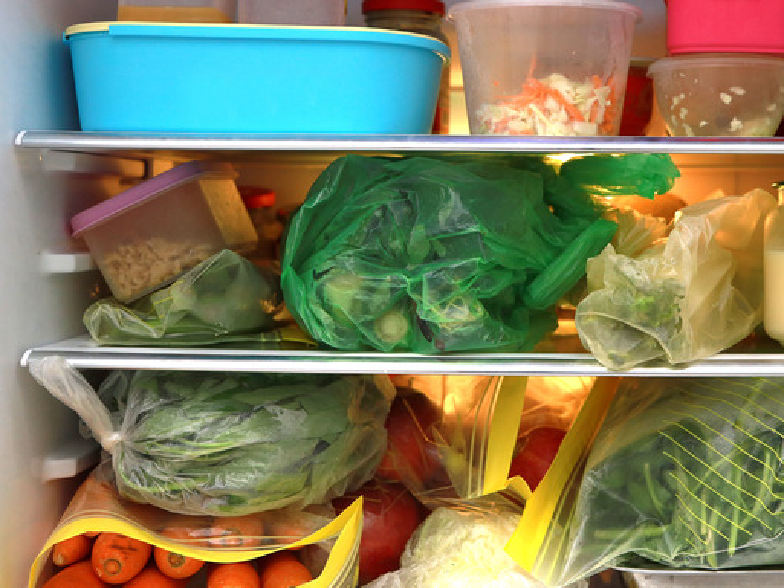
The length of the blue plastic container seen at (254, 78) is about 7.4 inches.
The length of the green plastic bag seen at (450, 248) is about 8.4 inches.
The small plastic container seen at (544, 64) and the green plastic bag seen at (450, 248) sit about 4.3 inches from each other.
